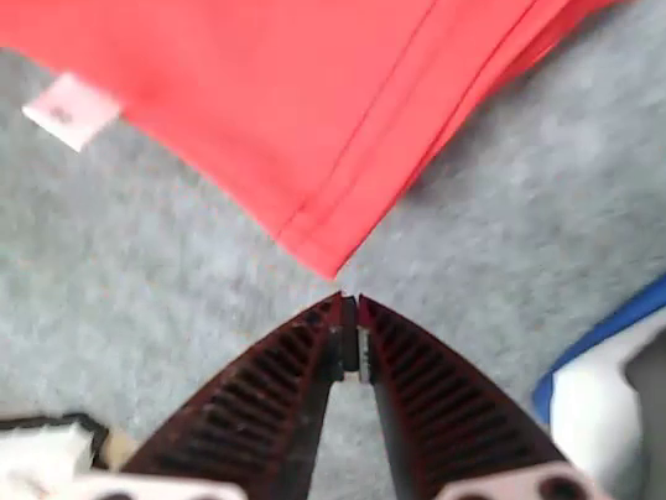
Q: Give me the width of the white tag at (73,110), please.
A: 19 millimetres.
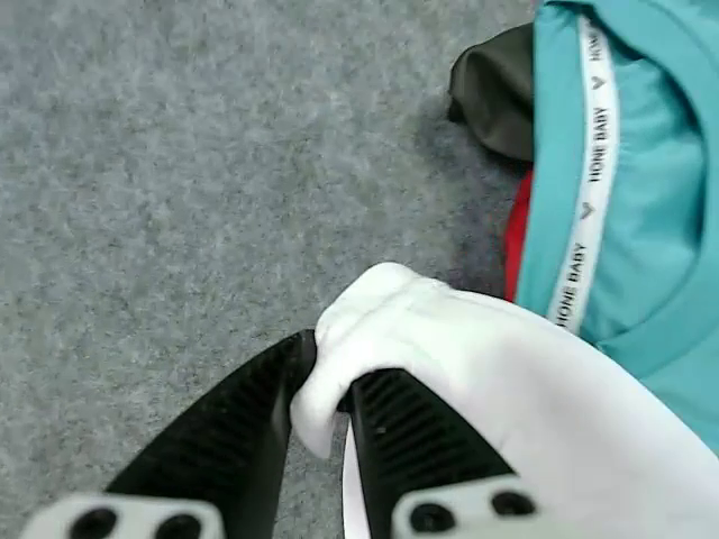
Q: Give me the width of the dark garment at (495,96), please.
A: 30 millimetres.
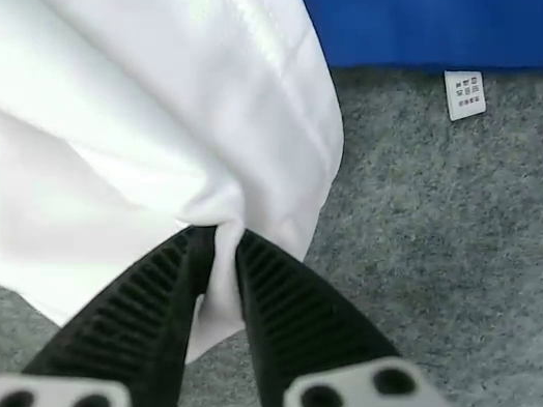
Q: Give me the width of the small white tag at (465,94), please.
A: 13 millimetres.
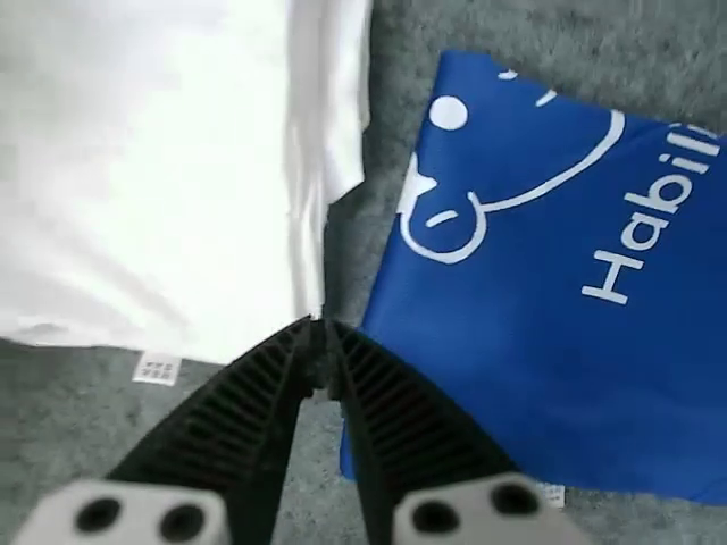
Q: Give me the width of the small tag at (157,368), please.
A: 17 millimetres.
